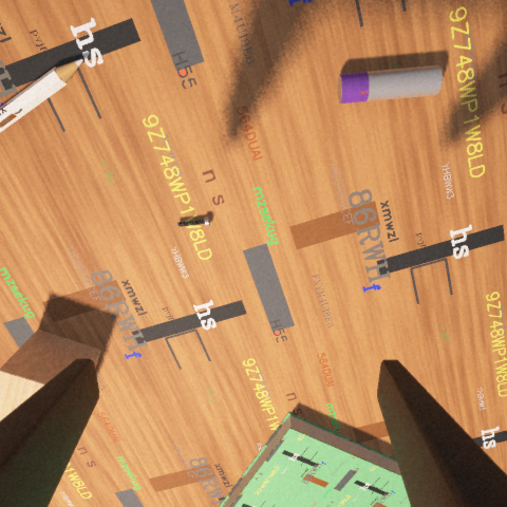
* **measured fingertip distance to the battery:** 16 cm
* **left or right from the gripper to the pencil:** left
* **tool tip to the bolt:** 11 cm
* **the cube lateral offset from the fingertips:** left 13 cm
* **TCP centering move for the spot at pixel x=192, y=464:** left 5 cm, down 17 cm
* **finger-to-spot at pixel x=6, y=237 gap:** 18 cm
